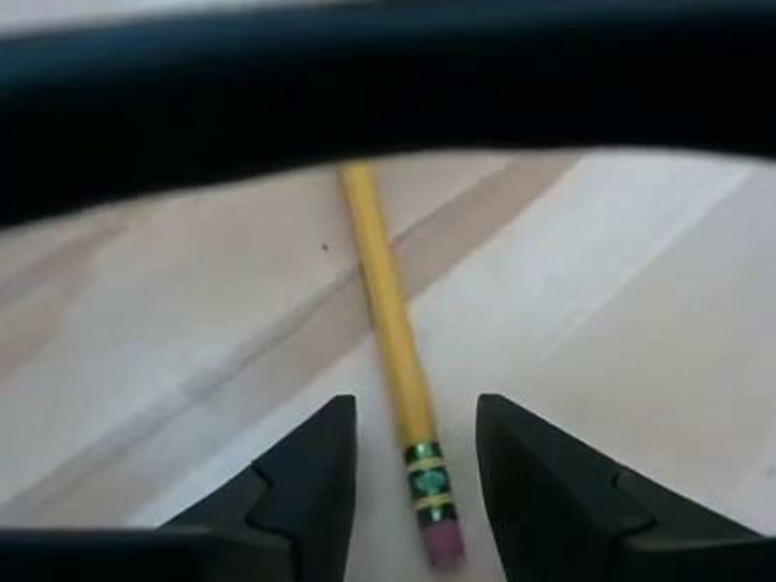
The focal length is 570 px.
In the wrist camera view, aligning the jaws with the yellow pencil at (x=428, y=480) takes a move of 0.1 centimetres right and 0.9 centimetres down.
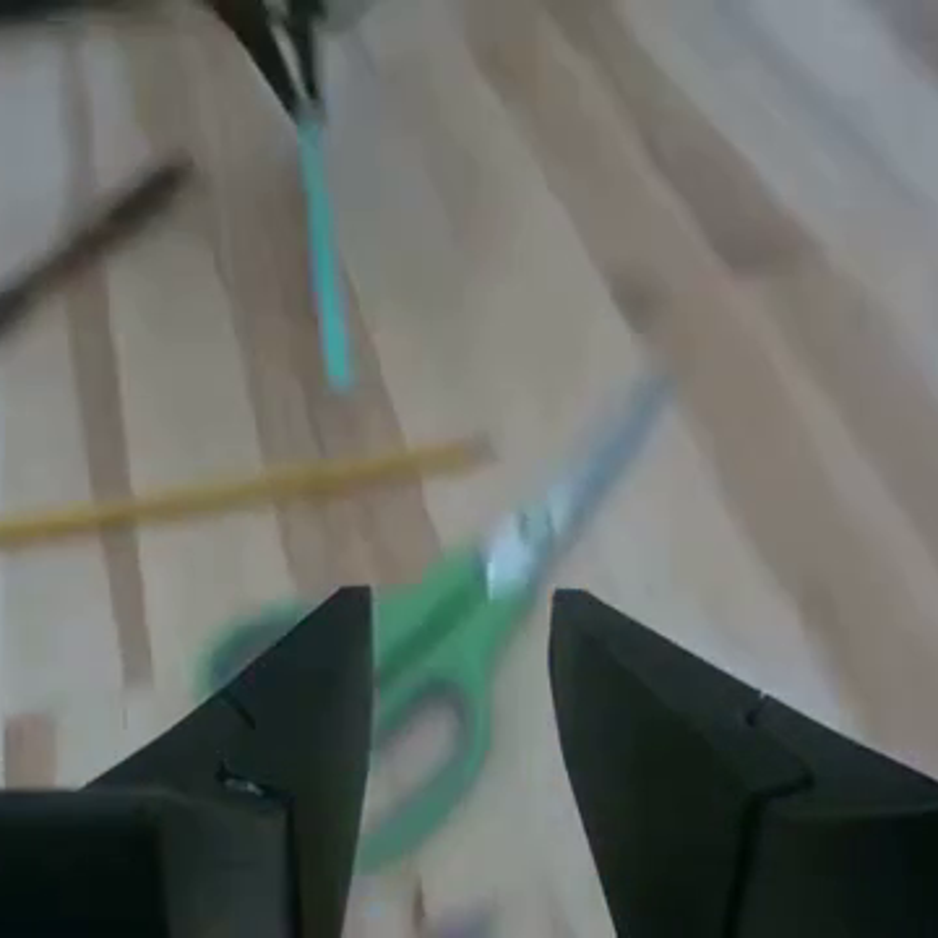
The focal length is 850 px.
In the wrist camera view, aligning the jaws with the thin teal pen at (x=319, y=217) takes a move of 3.7 centimetres left and 3.3 centimetres up.
